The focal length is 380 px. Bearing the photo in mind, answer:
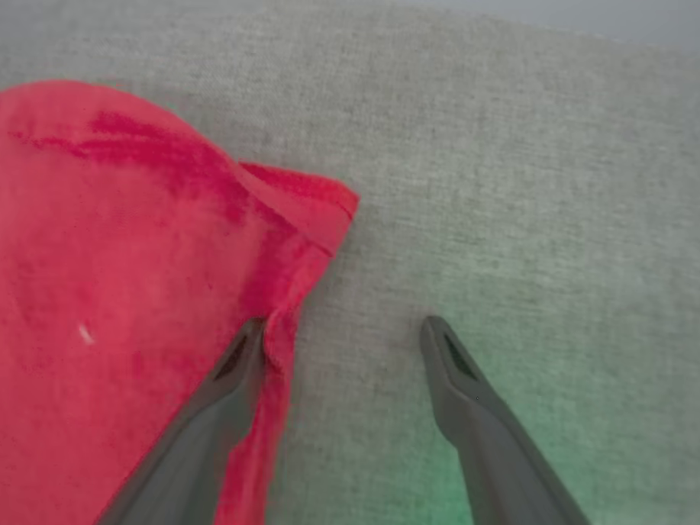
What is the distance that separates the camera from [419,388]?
0.117 meters

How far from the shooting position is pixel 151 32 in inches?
5.43

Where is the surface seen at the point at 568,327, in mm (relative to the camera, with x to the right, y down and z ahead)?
(69, 21, 122)

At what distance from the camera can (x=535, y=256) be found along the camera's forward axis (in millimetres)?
126

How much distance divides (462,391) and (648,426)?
82 mm

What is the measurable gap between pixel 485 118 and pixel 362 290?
0.075 m

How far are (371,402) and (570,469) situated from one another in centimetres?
6.3

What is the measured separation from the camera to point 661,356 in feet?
0.398

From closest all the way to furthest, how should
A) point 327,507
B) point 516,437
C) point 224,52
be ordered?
point 516,437 < point 327,507 < point 224,52

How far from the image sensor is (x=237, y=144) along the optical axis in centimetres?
12.9

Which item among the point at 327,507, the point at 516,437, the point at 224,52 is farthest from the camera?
the point at 224,52

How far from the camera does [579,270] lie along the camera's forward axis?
0.125 metres

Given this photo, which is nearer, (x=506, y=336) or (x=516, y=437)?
(x=516, y=437)

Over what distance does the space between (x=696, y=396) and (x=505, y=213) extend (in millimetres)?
83

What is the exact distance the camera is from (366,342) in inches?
4.69

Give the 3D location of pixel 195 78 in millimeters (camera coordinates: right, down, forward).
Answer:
(-57, -67, 134)

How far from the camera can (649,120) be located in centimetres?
13.6

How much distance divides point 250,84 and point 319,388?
0.109 metres

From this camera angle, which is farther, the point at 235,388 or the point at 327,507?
the point at 327,507

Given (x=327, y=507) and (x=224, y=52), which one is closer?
(x=327, y=507)

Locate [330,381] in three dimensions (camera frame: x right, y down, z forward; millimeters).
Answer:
(-6, 37, 117)

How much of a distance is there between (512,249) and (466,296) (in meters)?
0.022

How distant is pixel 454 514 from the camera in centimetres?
11.1
